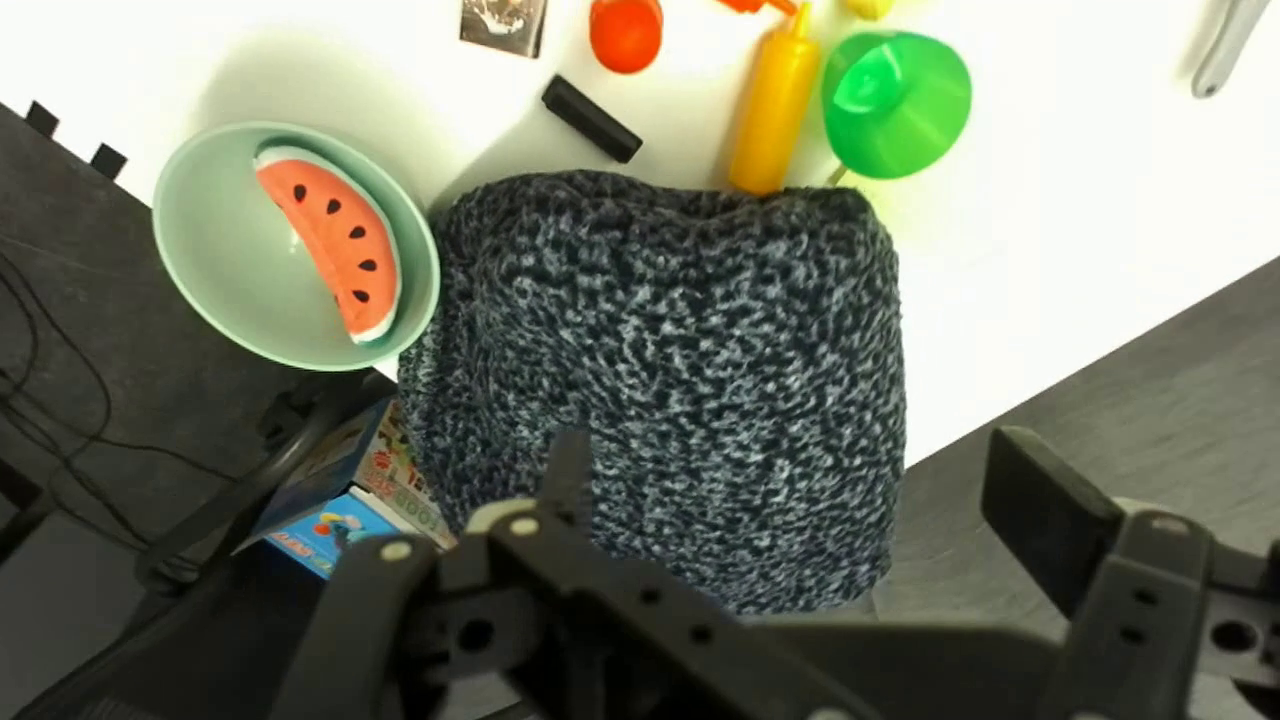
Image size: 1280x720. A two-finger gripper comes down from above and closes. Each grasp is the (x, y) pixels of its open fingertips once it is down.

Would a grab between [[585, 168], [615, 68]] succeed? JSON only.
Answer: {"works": true}

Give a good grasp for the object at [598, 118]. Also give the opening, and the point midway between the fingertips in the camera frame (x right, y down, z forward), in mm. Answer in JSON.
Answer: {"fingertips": [[576, 140], [613, 91]], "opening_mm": 40, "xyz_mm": [-32, -158, 473]}

